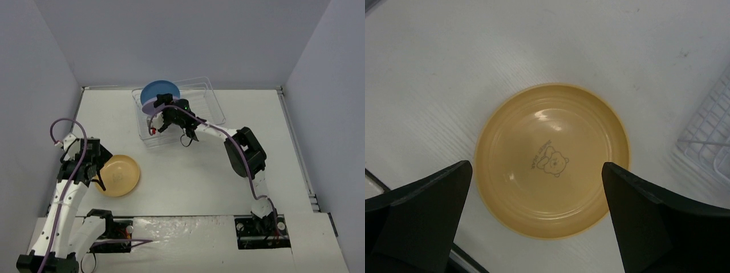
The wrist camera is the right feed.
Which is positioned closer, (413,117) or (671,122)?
(413,117)

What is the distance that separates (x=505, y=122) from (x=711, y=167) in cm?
32.5

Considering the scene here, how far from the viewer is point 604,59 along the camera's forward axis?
0.296 meters

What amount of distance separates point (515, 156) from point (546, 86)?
9.7 centimetres

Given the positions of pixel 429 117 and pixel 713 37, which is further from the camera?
pixel 713 37

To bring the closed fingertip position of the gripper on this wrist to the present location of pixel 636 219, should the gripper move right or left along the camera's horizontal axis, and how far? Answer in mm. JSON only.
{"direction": "right", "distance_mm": 45}

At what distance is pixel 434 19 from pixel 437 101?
0.313 feet

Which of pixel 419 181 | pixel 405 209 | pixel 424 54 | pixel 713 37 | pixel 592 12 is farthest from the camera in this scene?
pixel 713 37

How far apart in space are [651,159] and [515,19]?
26.8cm

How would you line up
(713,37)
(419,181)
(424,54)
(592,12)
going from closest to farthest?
(419,181), (424,54), (592,12), (713,37)

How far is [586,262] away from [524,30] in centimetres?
33.1

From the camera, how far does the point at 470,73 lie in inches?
10.61

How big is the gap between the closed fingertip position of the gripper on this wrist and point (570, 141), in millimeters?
153

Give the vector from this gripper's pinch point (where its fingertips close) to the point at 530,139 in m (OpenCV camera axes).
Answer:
(-0.013, -0.018, 0.138)

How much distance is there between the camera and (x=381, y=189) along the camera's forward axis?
0.266 metres

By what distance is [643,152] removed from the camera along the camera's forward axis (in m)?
0.322

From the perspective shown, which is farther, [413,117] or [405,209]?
[413,117]

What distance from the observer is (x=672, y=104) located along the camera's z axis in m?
0.320

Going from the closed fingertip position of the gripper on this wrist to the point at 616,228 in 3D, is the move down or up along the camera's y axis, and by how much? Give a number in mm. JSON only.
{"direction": "down", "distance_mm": 32}

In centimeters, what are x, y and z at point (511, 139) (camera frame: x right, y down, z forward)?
(-4.3, -0.1, 28.3)

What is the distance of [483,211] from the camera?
0.955 ft

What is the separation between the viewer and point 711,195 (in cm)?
35.1

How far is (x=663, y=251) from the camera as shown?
74 mm

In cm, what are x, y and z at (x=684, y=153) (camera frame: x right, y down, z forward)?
(20.8, 2.0, 33.1)

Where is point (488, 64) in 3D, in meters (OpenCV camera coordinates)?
(-0.069, -0.092, 0.272)

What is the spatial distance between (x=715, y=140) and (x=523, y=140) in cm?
29.5

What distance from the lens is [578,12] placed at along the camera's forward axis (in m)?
0.283
